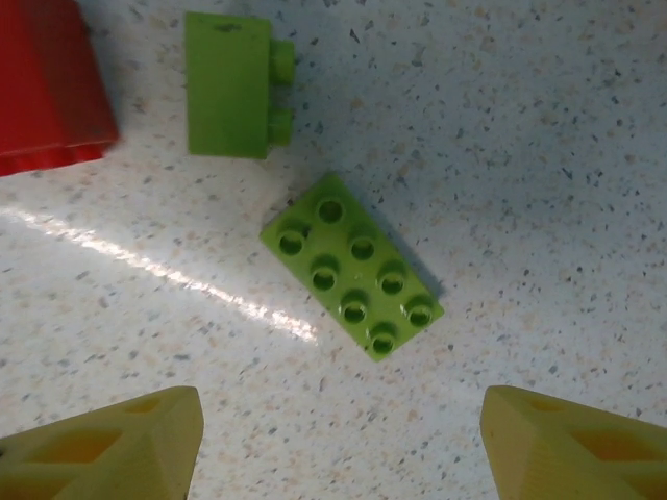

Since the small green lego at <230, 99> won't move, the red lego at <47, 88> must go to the right in the image to meet it.
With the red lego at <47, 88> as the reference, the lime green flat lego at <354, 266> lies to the right in the picture.
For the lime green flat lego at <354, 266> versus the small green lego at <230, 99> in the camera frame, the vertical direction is down.
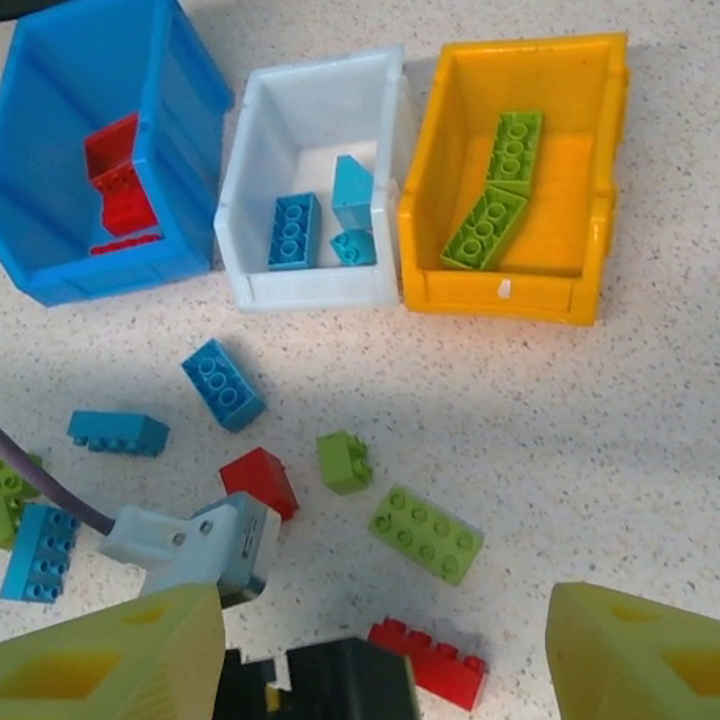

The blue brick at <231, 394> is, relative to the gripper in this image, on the left.
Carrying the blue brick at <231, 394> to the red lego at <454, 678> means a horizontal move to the right in the frame.
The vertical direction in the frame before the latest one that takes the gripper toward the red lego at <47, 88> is up.
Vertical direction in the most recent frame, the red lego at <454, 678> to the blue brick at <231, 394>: up.
